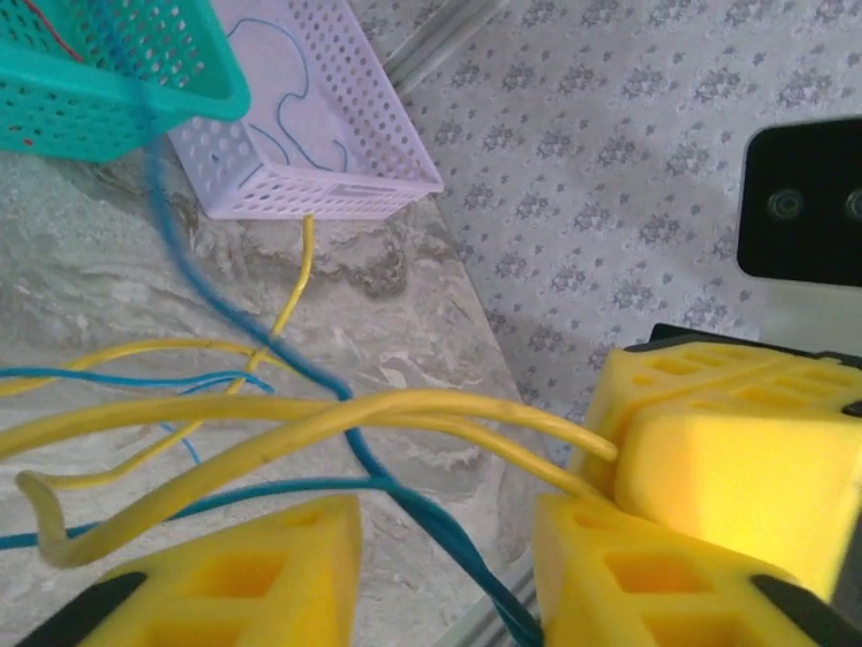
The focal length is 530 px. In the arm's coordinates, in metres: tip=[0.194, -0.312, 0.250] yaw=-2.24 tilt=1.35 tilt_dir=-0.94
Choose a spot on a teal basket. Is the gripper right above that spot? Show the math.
Teal basket: pixel (70, 108)
Spot straight below the gripper: (444, 523)
Error right in the image ≈ -0.109 m
Error up in the image ≈ 0.225 m
Image right, in the arm's axes = (cos(yaw), sin(yaw)) = (cos(-2.24), sin(-2.24)) = (-0.620, -0.784)
Image up, in the arm's axes = (-sin(yaw), cos(yaw)) = (0.784, -0.620)
Move = error right × image right + error up × image up = -0.109 × (-0.620, -0.784) + 0.225 × (0.784, -0.620) = (0.244, -0.054) m
New position = tip + move = (0.194, -0.312) + (0.244, -0.054) = (0.438, -0.366) m
Length of the move = √(0.244² + (-0.054)²) = 0.250 m
Lined up (within 0.02 m)? 0.250 ≥ 0.02, so no
